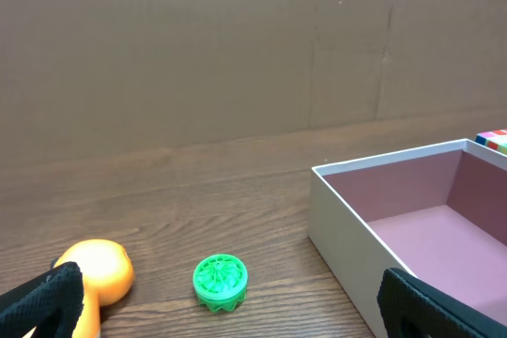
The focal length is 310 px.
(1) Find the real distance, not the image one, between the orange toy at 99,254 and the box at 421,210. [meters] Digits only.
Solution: 0.37
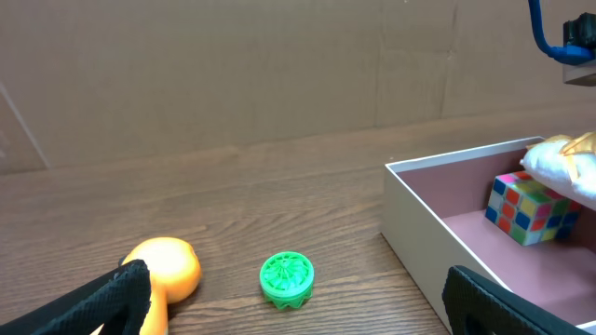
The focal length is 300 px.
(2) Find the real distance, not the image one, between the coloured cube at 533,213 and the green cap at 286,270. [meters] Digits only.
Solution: 0.25
